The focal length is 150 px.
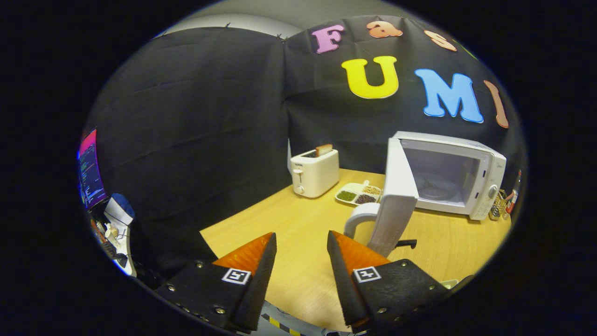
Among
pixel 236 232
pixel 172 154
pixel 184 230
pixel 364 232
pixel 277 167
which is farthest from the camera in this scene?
pixel 277 167

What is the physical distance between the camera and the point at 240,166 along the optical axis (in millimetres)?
779

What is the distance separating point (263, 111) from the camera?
2.631ft

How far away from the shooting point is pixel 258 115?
0.785m

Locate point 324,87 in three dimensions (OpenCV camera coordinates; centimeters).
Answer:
(12.7, -57.7, 74.8)

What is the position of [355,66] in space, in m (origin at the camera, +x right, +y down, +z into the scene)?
(0.286, -0.669, 0.589)

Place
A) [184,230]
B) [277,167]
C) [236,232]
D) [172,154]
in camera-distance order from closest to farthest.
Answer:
[236,232] < [172,154] < [184,230] < [277,167]

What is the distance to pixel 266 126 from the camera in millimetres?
841

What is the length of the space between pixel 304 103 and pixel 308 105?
0.034 metres

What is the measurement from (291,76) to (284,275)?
115.3 centimetres

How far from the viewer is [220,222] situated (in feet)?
1.554

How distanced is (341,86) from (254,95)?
48.9cm

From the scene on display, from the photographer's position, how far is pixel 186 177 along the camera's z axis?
56.6cm

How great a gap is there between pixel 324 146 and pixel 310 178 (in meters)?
0.161

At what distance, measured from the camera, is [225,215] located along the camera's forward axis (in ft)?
2.483

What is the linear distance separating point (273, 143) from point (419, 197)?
82.2 cm

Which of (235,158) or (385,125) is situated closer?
(385,125)

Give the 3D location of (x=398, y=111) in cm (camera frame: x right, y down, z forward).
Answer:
(46.7, -35.0, 57.5)

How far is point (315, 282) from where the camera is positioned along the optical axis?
0.761 ft

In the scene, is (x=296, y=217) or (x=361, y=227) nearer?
(x=361, y=227)

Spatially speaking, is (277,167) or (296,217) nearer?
(296,217)

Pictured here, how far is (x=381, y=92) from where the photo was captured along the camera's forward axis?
1.911 feet
